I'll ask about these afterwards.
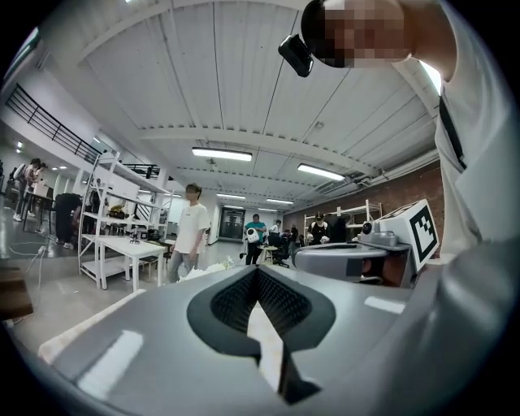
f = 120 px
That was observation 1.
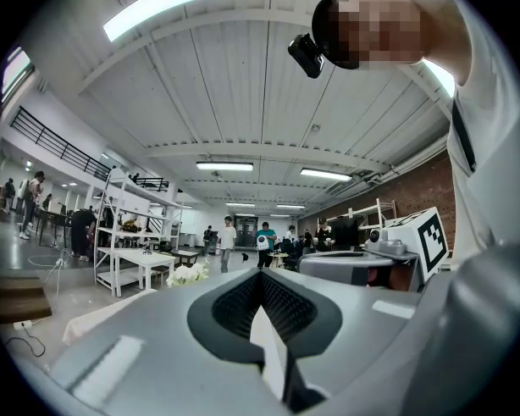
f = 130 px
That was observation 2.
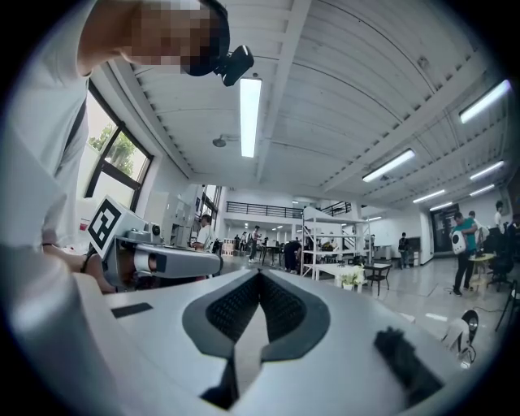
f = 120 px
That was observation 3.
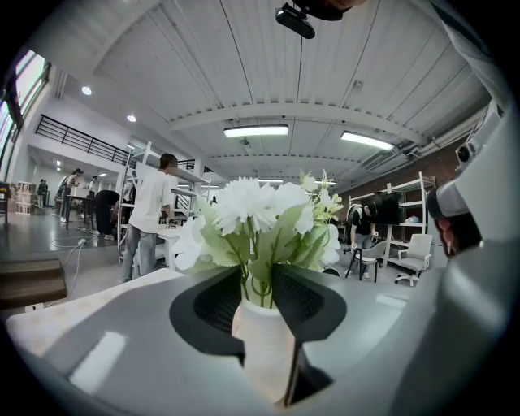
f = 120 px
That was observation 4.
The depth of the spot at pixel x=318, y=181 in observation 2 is 12.6 feet.
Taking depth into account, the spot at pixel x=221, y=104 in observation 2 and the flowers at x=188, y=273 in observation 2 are 6.7 feet apart.
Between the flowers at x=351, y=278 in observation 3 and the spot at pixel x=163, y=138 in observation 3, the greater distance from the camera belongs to the spot at pixel x=163, y=138 in observation 3.
